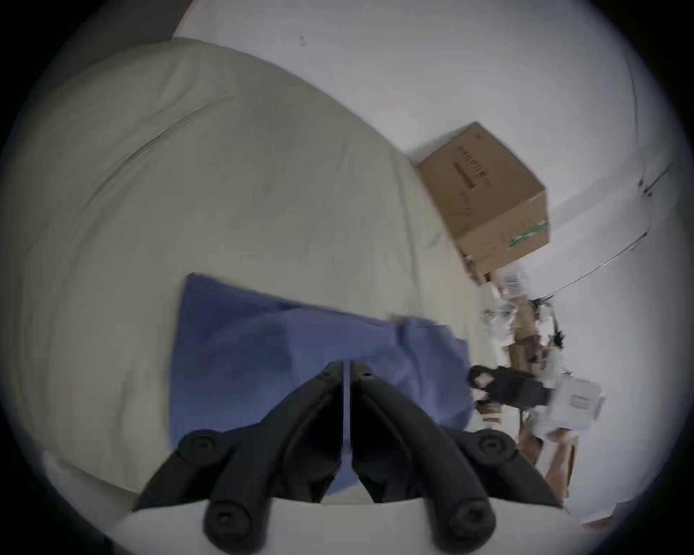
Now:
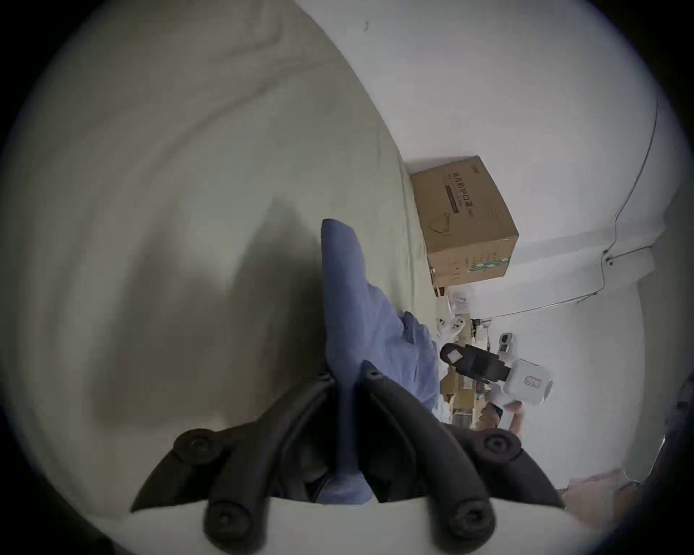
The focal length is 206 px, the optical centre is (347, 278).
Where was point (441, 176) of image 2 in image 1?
[447, 155]
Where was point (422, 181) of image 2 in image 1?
[432, 166]
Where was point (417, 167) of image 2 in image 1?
[423, 153]
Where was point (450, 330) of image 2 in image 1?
[502, 319]
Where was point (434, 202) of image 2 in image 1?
[448, 184]
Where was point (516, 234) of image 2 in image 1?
[542, 189]
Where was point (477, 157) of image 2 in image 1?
[476, 123]
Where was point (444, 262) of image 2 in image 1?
[477, 244]
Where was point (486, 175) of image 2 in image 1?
[491, 137]
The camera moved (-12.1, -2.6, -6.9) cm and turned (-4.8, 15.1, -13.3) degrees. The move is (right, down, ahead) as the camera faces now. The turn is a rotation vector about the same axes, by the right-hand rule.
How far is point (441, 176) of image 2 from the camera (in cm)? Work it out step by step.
In image 1: (447, 155)
Lens distortion: too large to triangulate
Depth ≈ 107.9 cm
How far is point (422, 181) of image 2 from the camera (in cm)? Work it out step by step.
In image 1: (432, 166)
Lens distortion: too large to triangulate
Depth ≈ 113.7 cm
